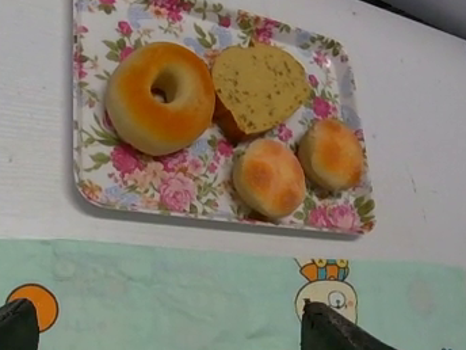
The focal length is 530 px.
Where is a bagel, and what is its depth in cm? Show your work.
Pixel: (159, 99)
Edges: (136, 49), (185, 146)
Size in pixels = sqrt((185 - 136)^2 + (146 - 49)^2) = 109 px
True size ≈ 8.3 cm
Depth = focal length * true size / size in pixels = 530 * 8.3 / 109 = 40.4 cm
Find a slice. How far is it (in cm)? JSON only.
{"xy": [260, 84], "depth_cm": 47.0}
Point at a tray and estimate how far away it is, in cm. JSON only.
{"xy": [122, 14], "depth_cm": 45.4}
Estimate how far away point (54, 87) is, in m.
0.409
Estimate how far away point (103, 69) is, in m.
0.431
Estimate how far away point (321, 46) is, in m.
0.551
